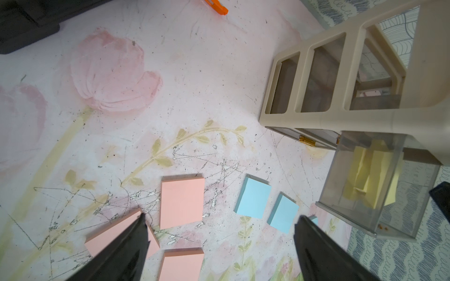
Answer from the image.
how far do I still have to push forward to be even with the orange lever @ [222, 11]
28.4 cm
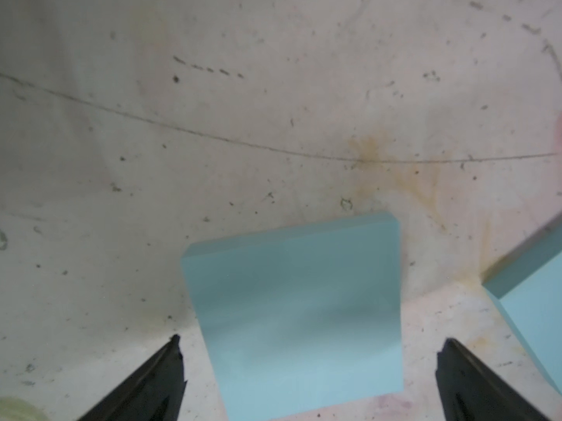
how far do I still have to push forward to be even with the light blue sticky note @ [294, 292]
1.1 cm
